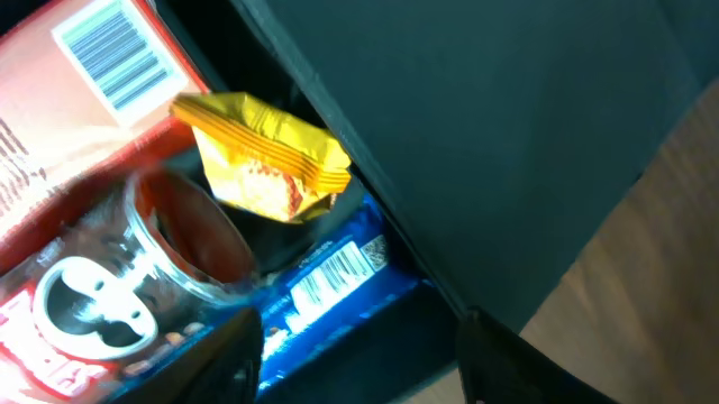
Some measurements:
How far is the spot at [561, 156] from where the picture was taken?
About 13.9 centimeters.
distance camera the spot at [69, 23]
About 12.5 centimeters.
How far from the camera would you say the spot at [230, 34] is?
About 17.0 centimeters.
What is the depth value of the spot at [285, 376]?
About 15.9 centimeters.
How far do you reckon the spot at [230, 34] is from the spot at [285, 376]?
About 15.8 centimeters.
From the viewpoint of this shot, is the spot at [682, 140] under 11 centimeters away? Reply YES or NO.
NO.
